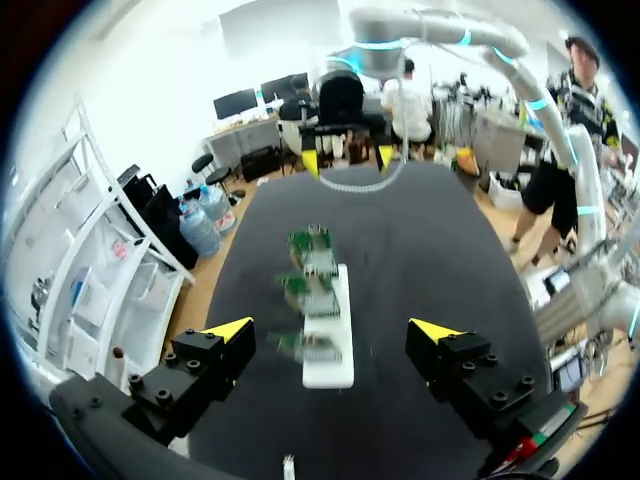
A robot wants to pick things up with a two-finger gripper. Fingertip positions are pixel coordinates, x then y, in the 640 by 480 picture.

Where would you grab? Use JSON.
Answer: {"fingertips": [[305, 359], [307, 330]]}

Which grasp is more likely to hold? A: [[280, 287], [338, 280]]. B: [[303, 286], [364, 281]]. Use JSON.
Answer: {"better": "A", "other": "finger_hits_object"}

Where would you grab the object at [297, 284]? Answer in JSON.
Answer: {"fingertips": [[279, 289], [338, 280]]}

